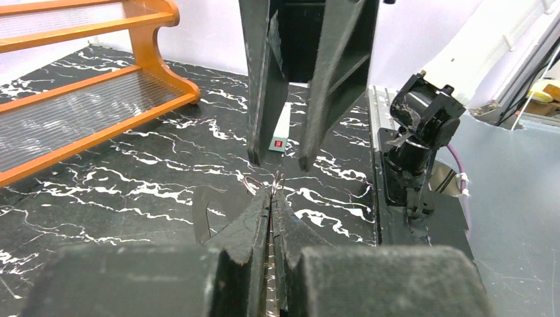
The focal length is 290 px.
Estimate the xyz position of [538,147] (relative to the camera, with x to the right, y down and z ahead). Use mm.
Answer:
(554, -29, 593)

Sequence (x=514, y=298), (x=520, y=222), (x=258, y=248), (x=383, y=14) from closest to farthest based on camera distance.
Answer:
(x=258, y=248) < (x=514, y=298) < (x=520, y=222) < (x=383, y=14)

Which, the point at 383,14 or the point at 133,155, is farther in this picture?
the point at 383,14

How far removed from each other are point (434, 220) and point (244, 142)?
312mm

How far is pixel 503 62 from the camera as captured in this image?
618mm

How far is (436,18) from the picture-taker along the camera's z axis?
586 millimetres

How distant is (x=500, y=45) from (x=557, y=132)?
0.489 m

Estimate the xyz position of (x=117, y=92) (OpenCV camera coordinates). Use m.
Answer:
(-0.297, -0.130, 0.537)

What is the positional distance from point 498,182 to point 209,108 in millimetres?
539

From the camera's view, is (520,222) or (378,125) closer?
(520,222)

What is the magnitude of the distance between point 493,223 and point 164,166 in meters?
0.491

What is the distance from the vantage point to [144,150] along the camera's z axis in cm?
44.5

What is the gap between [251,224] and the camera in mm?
95

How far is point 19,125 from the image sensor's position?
441mm

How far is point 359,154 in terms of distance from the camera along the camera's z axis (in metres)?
0.501

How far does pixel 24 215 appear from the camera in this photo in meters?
0.335

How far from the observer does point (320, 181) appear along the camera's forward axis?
0.438m
